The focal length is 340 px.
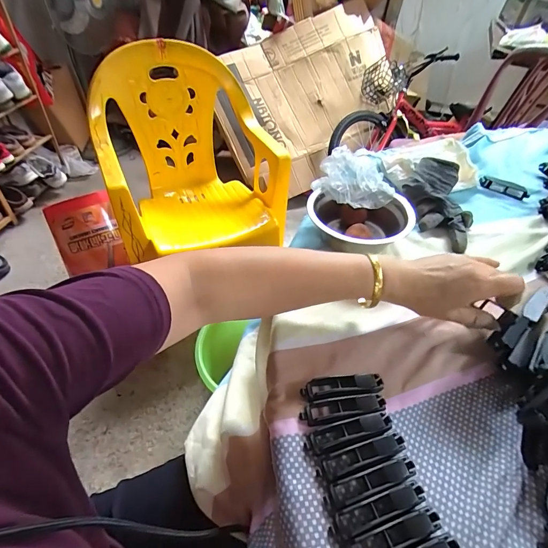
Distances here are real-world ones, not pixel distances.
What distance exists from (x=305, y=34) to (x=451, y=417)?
7.814 ft

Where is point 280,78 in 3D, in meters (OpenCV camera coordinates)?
(0.037, -1.187, 2.093)

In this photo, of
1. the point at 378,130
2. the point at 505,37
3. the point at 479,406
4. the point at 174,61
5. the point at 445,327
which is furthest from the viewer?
the point at 378,130

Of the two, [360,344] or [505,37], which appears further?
[505,37]

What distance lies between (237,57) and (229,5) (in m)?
0.412

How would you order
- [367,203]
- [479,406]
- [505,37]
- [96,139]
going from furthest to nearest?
[505,37] > [96,139] > [367,203] > [479,406]

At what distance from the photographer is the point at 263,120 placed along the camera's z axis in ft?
6.621

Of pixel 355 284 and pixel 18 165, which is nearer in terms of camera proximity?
pixel 355 284

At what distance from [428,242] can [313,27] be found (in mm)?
2174

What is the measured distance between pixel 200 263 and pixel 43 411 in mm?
156

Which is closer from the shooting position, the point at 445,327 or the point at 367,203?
the point at 445,327

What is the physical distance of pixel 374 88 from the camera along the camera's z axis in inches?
80.36

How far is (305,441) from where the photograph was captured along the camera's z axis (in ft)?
0.962

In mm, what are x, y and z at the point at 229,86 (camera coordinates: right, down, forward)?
(-162, -689, 1267)

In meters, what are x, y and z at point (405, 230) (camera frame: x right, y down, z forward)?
(0.164, -0.054, 0.430)

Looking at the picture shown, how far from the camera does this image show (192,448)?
39.2 cm

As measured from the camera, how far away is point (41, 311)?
22.1 centimetres

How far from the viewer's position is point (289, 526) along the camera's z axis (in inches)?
10.16

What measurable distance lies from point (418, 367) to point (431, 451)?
77mm

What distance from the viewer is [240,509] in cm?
33.9

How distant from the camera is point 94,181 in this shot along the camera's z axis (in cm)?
223.6

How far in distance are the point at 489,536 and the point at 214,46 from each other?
103.55 inches

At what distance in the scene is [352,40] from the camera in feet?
6.914
